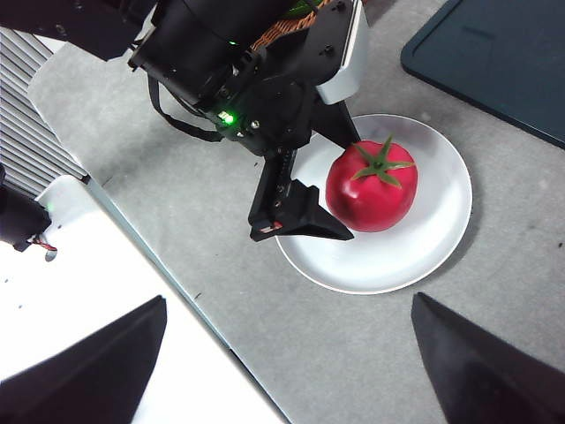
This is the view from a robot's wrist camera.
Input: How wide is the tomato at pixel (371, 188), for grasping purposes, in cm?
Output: A gripper closing on the tomato at pixel (371, 188) needs an opening of about 7.2 cm.
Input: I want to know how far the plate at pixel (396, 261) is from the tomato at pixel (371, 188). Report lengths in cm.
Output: Measured point to point, the plate at pixel (396, 261) and the tomato at pixel (371, 188) are 8.6 cm apart.
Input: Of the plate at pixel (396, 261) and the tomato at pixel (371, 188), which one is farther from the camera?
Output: Seen from the camera, of the tomato at pixel (371, 188) and the plate at pixel (396, 261) the further one is the plate.
